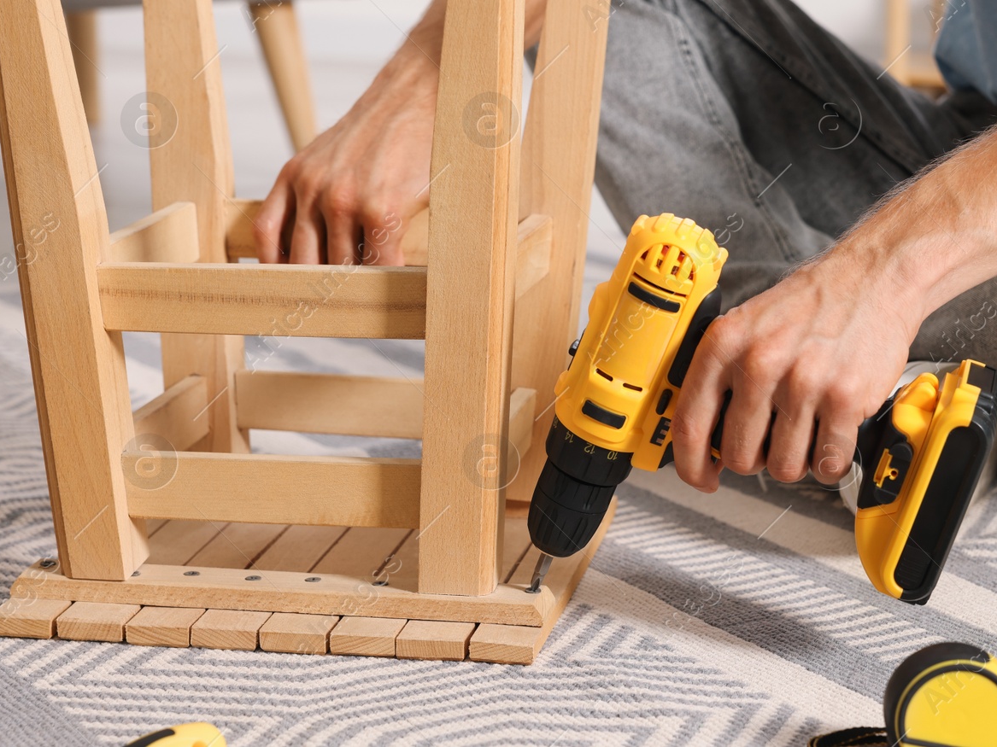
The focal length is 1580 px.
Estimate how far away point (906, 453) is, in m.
0.744
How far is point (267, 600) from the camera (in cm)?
78.2
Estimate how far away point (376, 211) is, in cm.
82.3
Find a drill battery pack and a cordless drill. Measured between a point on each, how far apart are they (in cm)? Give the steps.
Drill battery pack: pixel (922, 475), depth ≈ 74.2 cm
Cordless drill: pixel (652, 377), depth ≈ 73.9 cm
Gap across the image ≈ 13.6 cm
Depth gap = 74.2 − 73.9 = 0.3 cm
Distance = √(gap across the image² + depth gap²) = √(13.6² + 0.3²) = 13.6 cm
